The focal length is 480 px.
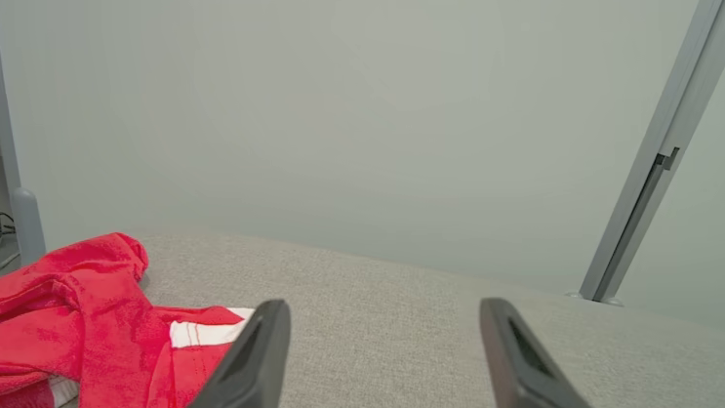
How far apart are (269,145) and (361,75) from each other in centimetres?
17.7

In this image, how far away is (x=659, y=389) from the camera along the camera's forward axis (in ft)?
1.111

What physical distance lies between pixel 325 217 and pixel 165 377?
1.750 ft

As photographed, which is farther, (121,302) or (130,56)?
(130,56)

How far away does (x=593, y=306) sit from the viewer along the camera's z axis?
1.571 ft

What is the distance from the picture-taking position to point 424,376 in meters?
0.319

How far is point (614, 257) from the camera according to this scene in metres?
0.766

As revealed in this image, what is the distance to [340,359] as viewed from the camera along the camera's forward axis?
32.6 cm

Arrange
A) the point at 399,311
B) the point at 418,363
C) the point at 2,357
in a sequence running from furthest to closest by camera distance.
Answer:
the point at 399,311, the point at 418,363, the point at 2,357

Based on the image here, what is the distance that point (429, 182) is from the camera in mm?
752

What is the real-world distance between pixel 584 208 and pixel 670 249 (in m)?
0.169

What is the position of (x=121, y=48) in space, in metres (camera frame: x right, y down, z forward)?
(-0.348, -0.222, 0.748)

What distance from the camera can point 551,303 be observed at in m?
0.466

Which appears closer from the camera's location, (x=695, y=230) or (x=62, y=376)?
(x=62, y=376)

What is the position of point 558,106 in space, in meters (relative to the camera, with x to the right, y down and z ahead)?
(0.281, -0.139, 0.693)

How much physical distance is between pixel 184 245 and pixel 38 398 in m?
0.236

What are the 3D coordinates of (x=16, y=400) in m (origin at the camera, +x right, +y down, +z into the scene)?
(-0.183, 0.103, 0.245)

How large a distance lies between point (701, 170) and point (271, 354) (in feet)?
2.669

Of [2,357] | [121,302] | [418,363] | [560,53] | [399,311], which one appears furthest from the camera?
[560,53]

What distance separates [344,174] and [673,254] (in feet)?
1.813

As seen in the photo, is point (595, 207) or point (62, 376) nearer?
point (62, 376)

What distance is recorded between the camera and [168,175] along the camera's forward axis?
0.804 meters

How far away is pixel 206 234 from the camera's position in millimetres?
515
